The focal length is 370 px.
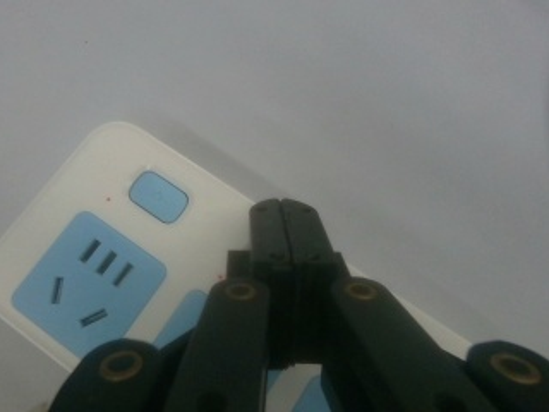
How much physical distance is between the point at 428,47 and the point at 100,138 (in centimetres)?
14.5

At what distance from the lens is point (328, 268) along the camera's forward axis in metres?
0.079

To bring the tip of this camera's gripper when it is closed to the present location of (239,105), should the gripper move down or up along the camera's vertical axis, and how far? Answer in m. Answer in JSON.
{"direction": "up", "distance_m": 0.049}

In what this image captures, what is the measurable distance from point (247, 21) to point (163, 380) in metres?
0.156

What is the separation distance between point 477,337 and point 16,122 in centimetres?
19.9

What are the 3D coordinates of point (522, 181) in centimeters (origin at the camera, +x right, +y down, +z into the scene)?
(10.0, -1.0, 15.9)

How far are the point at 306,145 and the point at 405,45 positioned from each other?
0.067 m

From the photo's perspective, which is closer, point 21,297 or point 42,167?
point 21,297

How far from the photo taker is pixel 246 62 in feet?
0.529

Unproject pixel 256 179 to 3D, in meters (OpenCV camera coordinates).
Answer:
(-0.007, -0.011, 0.149)

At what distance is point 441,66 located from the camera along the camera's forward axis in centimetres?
16.9

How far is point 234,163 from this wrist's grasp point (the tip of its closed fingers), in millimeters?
46

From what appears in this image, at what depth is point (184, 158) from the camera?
118 millimetres

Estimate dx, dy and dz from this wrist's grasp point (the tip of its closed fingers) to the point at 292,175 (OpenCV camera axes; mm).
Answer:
(7, -18, 37)

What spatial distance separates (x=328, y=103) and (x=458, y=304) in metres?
0.093

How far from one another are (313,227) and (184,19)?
0.411ft

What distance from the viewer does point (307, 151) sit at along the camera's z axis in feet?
0.503

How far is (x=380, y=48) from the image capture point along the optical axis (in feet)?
0.554

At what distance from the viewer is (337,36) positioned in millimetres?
168

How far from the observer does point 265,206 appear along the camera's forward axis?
0.101 m

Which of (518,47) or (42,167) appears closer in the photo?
(42,167)

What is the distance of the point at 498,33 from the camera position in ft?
0.578

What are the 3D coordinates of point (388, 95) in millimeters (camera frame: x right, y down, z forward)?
(48, -47, 163)

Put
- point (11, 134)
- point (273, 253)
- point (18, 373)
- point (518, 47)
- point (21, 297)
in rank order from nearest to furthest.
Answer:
point (273, 253), point (21, 297), point (18, 373), point (11, 134), point (518, 47)

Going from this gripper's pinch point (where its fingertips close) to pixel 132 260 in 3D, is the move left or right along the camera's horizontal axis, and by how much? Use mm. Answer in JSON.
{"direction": "left", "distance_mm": 42}

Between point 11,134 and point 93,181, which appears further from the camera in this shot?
point 11,134

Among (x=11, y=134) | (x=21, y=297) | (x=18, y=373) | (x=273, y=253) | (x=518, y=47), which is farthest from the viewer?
(x=518, y=47)
